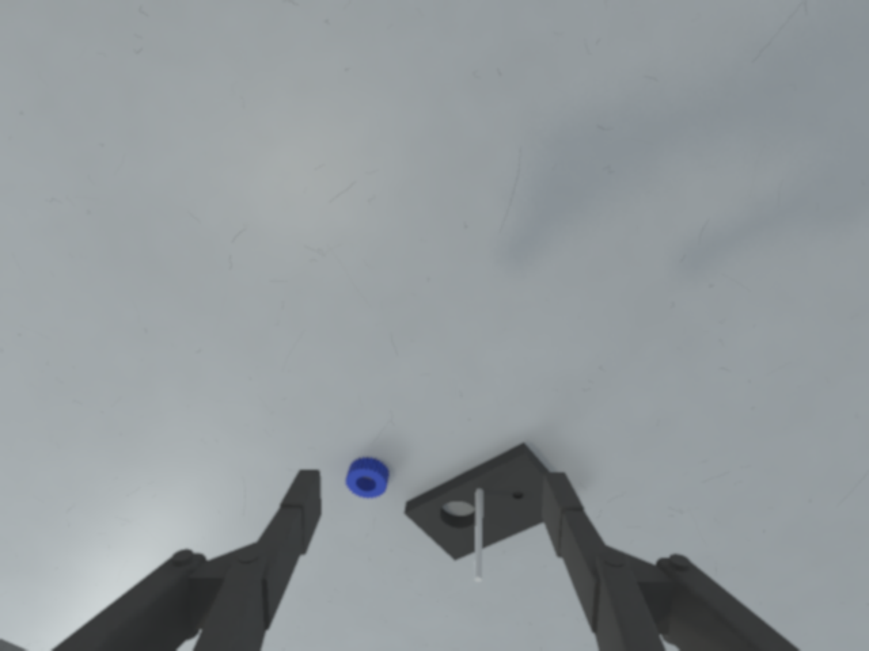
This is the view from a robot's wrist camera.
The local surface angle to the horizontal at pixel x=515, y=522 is 0°.
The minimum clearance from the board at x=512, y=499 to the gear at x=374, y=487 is 22 mm.
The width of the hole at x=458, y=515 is 26 mm.
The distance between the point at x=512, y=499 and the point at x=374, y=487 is 94 mm.
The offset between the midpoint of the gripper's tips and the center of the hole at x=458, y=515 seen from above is 160 mm.
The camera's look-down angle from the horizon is 61°.
